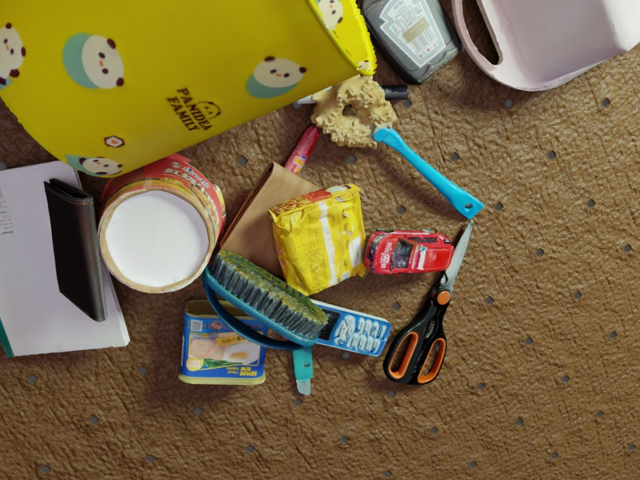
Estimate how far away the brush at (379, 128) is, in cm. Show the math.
Edge pixels: (336, 84), (471, 218)
True size parallel to the image plane ≈ 21.3 cm
Size in the image = √((471 - 336)² + (218 - 84)²) = 190 px
Focal length ≈ 610 px
Distance from the camera = focal length × true size / size in the image = 610 × 21.3 / 190 = 68.4 cm
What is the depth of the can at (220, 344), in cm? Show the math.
Edge pixels: (181, 349), (266, 349)
True size parallel to the image plane ≈ 9.8 cm
Size in the image = 266 - 181 = 85 px
Distance from the camera = focal length × true size / size in the image = 610 × 9.8 / 85 = 70.3 cm
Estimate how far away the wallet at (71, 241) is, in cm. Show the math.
Edge pixels: (67, 183), (85, 314)
True size parallel to the image plane ≈ 12.9 cm
Size in the image = √((85 - 67)² + (314 - 183)²) = 132 px
Distance from the camera = focal length × true size / size in the image = 610 × 12.9 / 132 = 59.6 cm
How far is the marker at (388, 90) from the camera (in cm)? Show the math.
Edge pixels: (295, 102), (409, 97)
True size parallel to the image plane ≈ 12.4 cm
Size in the image = √((409 - 295)² + (102 - 97)²) = 114 px
Distance from the camera = focal length × true size / size in the image = 610 × 12.4 / 114 = 66.4 cm
